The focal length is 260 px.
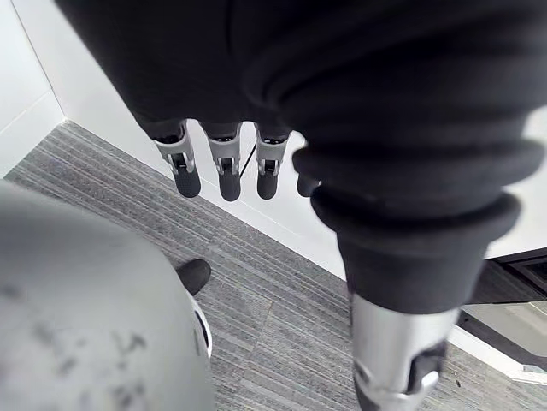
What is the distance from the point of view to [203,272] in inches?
23.22

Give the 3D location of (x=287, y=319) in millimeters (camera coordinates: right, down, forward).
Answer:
(17, 259, 624)

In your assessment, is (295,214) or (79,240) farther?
(295,214)

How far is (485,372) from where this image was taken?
29.16 inches

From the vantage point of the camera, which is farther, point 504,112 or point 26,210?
point 26,210

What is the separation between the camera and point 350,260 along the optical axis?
66 millimetres

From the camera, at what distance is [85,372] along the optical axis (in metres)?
0.053

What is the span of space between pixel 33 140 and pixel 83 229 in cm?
66.5

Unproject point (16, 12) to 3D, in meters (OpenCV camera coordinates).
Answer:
(-0.415, -0.314, 0.391)

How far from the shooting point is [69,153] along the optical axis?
0.566 m

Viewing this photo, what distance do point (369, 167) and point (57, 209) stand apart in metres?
0.094

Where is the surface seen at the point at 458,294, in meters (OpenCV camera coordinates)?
(0.040, 0.019, 0.058)

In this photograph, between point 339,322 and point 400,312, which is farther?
point 339,322

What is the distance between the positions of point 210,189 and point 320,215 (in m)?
0.578

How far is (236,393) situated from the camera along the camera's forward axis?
0.526 metres

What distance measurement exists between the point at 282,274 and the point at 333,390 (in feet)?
0.935

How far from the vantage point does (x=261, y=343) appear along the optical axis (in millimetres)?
582

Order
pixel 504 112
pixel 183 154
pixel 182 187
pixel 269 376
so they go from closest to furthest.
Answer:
pixel 504 112
pixel 183 154
pixel 182 187
pixel 269 376

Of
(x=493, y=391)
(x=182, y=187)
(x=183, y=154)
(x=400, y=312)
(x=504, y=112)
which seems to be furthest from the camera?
(x=493, y=391)

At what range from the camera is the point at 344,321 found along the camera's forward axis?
670mm

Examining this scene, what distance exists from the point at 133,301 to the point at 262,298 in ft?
1.896

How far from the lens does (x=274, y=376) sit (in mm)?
563

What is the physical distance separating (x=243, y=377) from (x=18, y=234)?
0.585 meters
